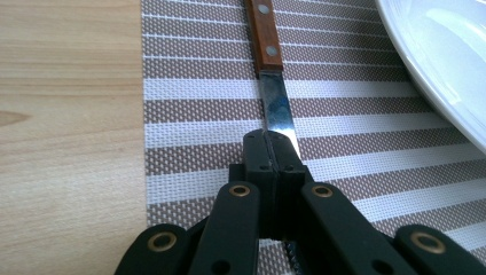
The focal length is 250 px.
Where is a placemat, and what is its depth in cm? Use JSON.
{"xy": [382, 148], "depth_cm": 13.6}
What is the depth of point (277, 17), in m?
0.15
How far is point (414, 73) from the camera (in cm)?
11.6
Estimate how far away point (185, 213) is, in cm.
9.8
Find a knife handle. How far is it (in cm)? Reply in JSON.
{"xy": [267, 50], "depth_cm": 13.1}
